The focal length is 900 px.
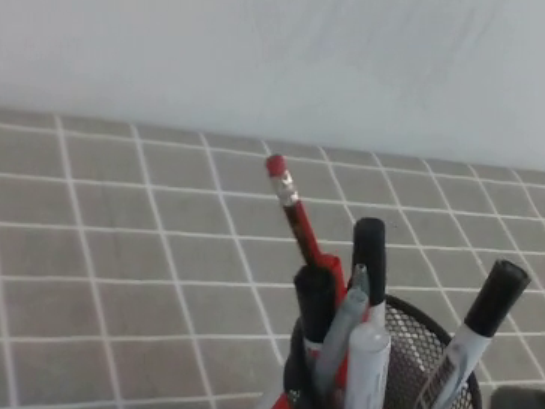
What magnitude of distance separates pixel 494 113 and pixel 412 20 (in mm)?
127

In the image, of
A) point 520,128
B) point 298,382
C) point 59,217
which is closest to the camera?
point 298,382

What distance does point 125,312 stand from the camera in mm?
476

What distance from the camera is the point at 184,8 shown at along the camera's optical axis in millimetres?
559

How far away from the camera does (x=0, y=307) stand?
0.449 metres

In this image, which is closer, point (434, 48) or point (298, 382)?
point (298, 382)

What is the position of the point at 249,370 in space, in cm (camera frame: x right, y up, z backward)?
(-1.2, -8.8, -47.8)

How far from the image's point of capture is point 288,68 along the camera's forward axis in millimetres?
613

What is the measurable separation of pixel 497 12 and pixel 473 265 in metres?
0.177

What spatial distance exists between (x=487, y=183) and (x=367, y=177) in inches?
4.64

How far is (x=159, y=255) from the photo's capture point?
51.7cm

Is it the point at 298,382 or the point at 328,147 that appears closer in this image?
the point at 298,382

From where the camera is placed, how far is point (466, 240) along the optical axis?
0.649 metres

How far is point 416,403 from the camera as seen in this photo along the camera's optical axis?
39.3cm

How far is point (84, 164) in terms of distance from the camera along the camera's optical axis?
551 millimetres

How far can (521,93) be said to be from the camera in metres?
0.698

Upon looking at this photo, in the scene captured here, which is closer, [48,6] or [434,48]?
[48,6]

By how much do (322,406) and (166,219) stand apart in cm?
22.0

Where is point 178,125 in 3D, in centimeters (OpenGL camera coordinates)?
(-6.2, 5.3, -61.6)

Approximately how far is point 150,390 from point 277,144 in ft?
0.817

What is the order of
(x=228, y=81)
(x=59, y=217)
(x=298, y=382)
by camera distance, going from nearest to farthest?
(x=298, y=382) < (x=59, y=217) < (x=228, y=81)

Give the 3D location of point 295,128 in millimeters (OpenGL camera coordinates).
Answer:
(17, 54, -651)

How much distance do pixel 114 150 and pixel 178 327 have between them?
0.461ft
